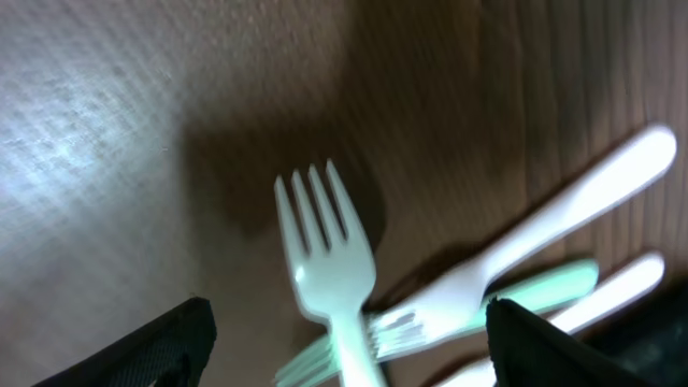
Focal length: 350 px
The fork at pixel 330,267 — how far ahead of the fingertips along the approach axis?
About 17 mm.

